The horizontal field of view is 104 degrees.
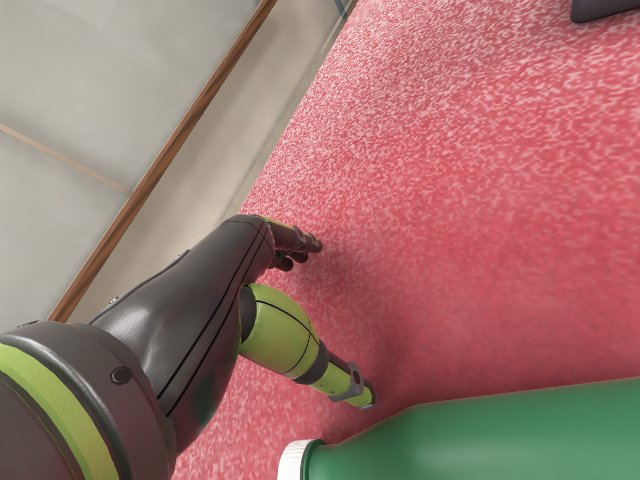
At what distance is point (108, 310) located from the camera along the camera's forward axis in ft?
0.24

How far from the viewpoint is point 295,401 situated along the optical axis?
0.19 m

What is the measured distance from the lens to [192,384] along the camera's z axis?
0.07 metres

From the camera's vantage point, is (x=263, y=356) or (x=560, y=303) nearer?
(x=263, y=356)

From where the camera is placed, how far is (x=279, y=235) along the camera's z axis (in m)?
0.16

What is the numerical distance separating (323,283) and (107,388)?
0.18m

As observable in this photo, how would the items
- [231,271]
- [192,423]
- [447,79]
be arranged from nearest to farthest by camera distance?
[192,423], [231,271], [447,79]

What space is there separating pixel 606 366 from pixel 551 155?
0.13 m

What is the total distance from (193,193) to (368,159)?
167.1 cm

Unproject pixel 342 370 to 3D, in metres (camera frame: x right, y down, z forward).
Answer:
(0.012, 0.067, 0.129)

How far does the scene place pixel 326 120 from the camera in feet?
1.13

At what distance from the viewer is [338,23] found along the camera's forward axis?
85.73 inches

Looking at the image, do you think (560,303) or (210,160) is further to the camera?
(210,160)

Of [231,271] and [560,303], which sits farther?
[560,303]

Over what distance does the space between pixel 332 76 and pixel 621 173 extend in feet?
1.20

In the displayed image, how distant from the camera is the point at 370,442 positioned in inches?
4.74

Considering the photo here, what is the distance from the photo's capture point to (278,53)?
74.66 inches

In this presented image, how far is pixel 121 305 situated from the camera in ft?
0.23

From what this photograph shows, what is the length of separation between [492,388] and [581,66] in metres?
0.23

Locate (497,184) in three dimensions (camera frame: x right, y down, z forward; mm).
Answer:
(127, -40, 179)

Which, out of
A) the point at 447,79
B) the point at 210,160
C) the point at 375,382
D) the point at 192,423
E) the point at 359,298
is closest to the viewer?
the point at 192,423

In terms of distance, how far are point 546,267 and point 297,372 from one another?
0.15m

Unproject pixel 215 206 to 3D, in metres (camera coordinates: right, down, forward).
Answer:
(-0.745, -0.239, 1.782)
